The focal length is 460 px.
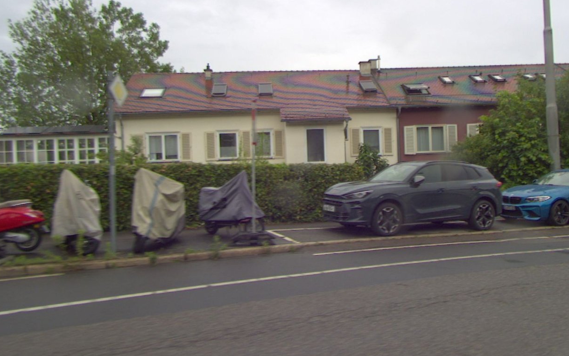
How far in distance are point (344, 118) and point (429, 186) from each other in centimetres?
1261

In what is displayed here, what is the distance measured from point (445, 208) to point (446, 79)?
59.1ft

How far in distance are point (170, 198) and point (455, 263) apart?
4.99 meters

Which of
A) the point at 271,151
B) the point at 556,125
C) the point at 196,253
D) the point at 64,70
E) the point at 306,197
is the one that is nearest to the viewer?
the point at 196,253

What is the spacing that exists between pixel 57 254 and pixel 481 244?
7.74 meters

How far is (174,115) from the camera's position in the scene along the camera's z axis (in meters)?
23.5

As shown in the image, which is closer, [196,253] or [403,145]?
[196,253]

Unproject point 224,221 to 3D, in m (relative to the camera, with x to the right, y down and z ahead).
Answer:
(-1.20, 0.85, 9.41)

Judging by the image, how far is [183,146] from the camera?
2352 cm

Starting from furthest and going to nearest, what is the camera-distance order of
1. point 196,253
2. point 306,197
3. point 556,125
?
point 556,125
point 306,197
point 196,253

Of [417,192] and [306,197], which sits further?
[306,197]

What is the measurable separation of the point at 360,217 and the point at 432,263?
8.36 ft

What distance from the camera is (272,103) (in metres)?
23.6

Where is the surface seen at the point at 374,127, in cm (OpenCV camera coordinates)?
(479, -258, 2415)

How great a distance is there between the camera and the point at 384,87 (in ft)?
83.9

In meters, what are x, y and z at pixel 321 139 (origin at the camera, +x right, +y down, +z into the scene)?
(1.86, -1.85, 22.80)

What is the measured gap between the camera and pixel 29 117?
103ft

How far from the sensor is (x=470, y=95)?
23.9 metres

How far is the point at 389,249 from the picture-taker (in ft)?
27.4

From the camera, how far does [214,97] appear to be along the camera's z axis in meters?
24.4

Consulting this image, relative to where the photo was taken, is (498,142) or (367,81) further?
(367,81)

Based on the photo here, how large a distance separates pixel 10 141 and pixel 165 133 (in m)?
7.48

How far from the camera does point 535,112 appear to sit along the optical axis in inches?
654
